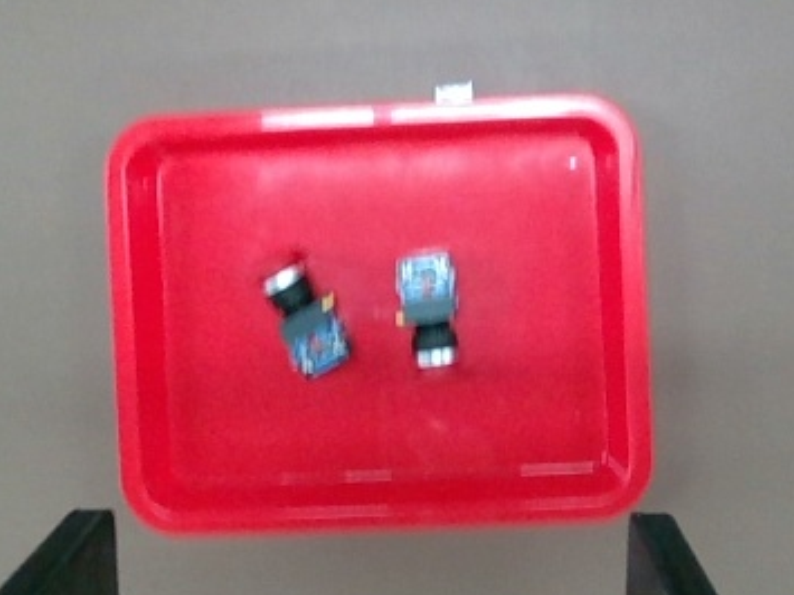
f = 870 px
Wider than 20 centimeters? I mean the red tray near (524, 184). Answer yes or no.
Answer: Yes
